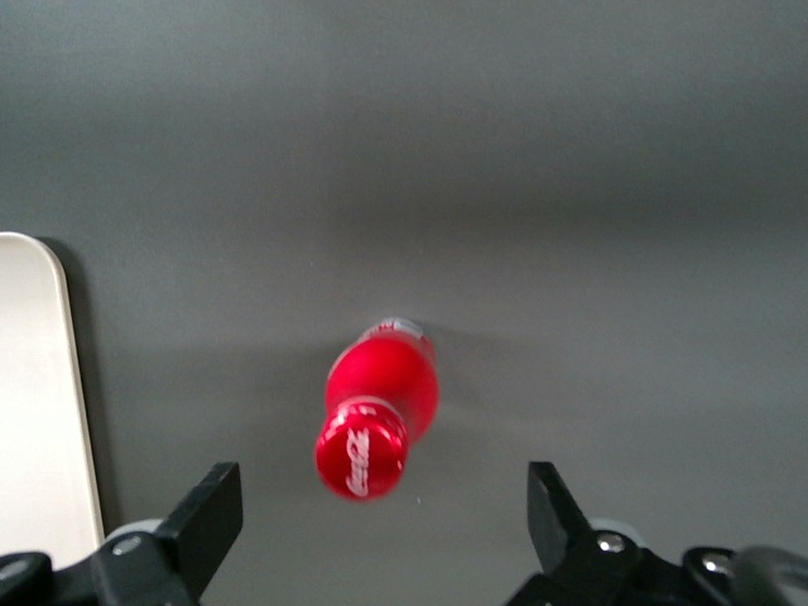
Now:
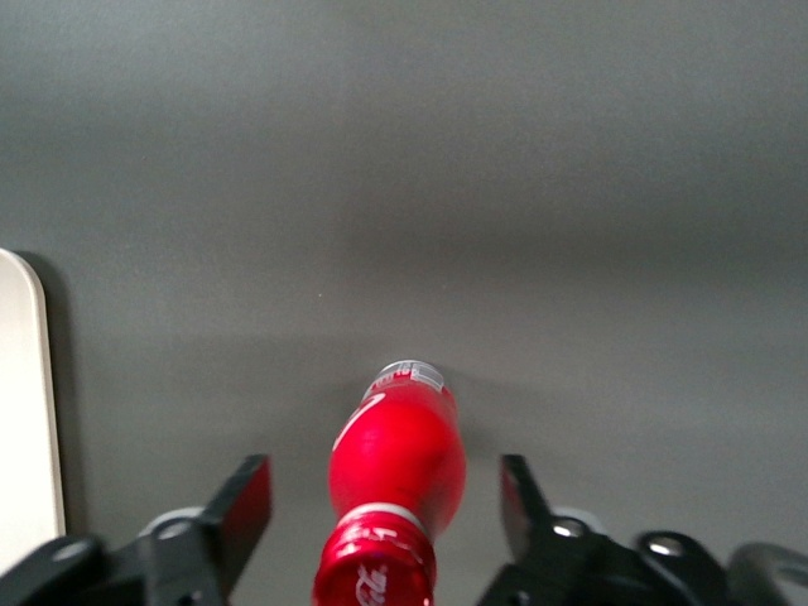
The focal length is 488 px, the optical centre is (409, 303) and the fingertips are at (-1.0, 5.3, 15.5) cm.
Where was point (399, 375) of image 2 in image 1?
[383, 327]
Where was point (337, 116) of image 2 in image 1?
[319, 104]
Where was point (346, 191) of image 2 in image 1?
[330, 170]
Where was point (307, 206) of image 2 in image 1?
[296, 185]
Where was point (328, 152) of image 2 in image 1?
[313, 136]
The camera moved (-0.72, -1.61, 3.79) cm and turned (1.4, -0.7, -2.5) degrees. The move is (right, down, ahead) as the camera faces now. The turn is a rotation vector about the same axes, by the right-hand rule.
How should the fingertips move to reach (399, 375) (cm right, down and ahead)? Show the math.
Match in image 1: (383, 327)
Lens distortion: small
Corrected for the turn = (383, 327) rotated by (-1.4, 0.7, 2.5) degrees = (388, 338)
Parallax in y = 338 - 375 = -37 px
Pixels from centre = 338 - 303 = 35 px
Depth = (focal length * move down - pixels from centre * move ahead) / parallax = (488 * (-1.61) - 35 * 3.79) / (-37) = (-785.68 - 132.65) / (-37) = -918.33 / (-37) = 24.8 cm
Right of the camera = (x - centre x) * depth / focal length = (399 - 409) * 24.8 / 488 = -0.5 cm
Down from the camera = (y - centre y) * depth / focal length = (375 - 303) * 24.8 / 488 = 3.7 cm
Offset = (right, down, depth) - fingertips = (-0.5, 3.7, 24.8) - (-1.0, 5.3, 15.5) = (0.5, -1.6, 9.3) cm
Is that point where the fingertips would close? no
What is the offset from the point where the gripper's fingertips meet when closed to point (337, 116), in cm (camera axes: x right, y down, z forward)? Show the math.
Match in image 1: (319, 104)
Lens distortion: small
Corrected for the turn = (319, 104) rotated by (-1.4, 0.7, 2.5) degrees = (334, 115)
Parallax in x = 334 - 337 = -3 px, too small to triangulate
Depth by eye ~ 28.3 cm
Right of the camera = (x - centre x) * depth / focal length = (337 - 409) * 28.3 / 488 = -4.2 cm
Down from the camera = (y - centre y) * depth / focal length = (116 - 303) * 28.3 / 488 = -10.8 cm
Offset = (right, down, depth) - fingertips = (-4.2, -10.8, 28.3) - (-1.0, 5.3, 15.5) = (-3.2, -16.1, 12.8) cm
Is that point where the fingertips would close? no
